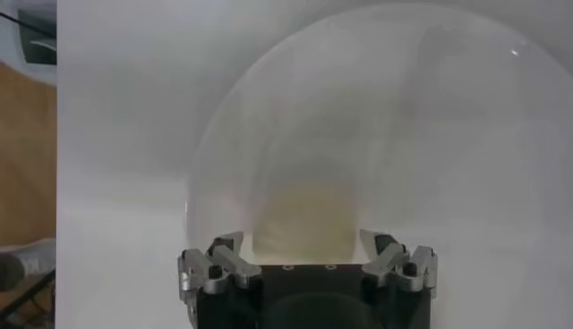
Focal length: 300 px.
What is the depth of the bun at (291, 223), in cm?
25.5
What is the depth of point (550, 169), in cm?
22.1
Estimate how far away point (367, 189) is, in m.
0.233
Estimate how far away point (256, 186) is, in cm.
23.1
